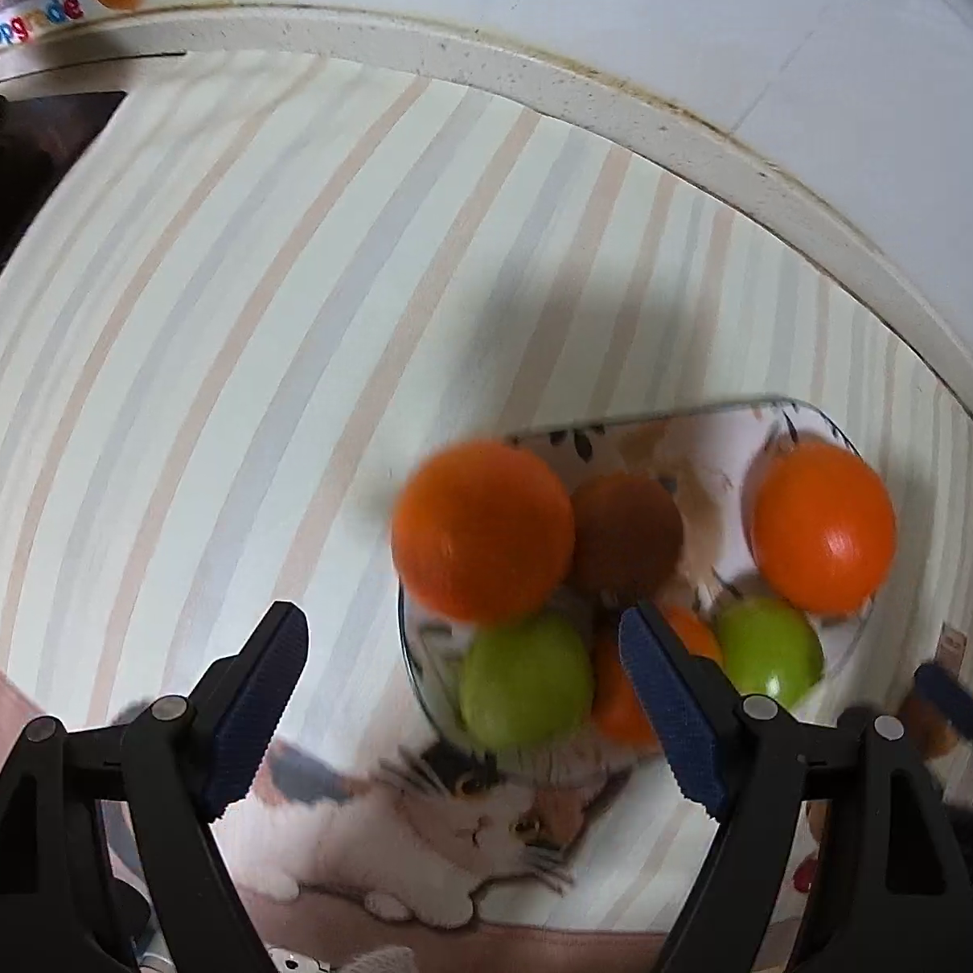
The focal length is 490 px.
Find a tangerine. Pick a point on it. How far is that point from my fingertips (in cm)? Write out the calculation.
Where the fingertips would meet: at (459, 601), depth: about 13.1 cm
Tangerine: at (482, 528), depth: about 14.7 cm
Forward = object depth - fingertip depth = 14.7 - 13.1 = 1.6 cm
Right of the fingertips: about 0.7 cm
Down from the fingertips: about -1.8 cm
Straight-line distance = sqrt(forward^2 + right^2 + down^2) = sqrt(1.6^2 + 0.7^2 + (-1.8)^2) = 2.5 cm
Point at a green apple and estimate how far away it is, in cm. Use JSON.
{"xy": [527, 684], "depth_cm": 15.9}
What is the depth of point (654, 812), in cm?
21.0
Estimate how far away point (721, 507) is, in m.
0.229
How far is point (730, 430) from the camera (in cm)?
22.1
